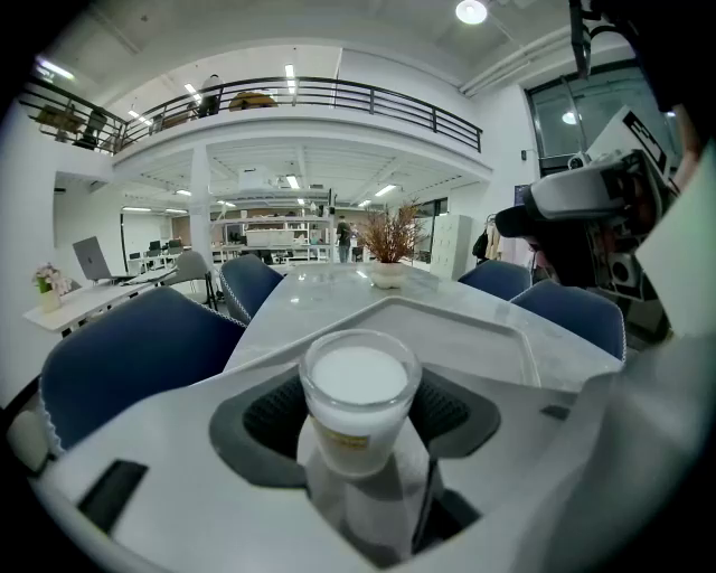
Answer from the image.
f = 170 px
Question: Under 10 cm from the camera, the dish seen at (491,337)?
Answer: no

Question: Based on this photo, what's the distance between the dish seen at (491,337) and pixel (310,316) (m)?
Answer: around 0.334 m

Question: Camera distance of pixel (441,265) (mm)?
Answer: around 4010 mm

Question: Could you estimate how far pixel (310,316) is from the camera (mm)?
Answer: around 334 mm

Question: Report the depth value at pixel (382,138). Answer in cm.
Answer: around 210.6 cm

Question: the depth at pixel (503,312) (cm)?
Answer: around 34.8 cm

